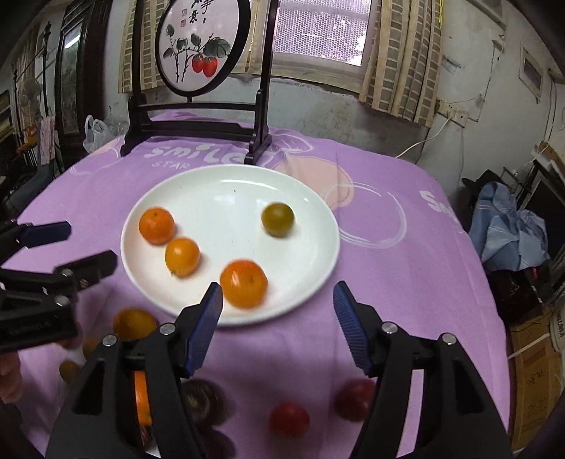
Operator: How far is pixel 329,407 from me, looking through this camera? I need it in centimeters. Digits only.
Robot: 13.2
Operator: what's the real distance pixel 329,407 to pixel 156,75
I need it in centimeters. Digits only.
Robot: 132.9
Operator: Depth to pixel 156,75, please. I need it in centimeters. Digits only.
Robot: 76.8
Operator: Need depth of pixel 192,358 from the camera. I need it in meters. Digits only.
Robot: 0.065
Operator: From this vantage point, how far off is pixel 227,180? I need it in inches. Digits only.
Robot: 12.9
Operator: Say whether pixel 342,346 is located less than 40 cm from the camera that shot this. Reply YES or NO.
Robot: YES
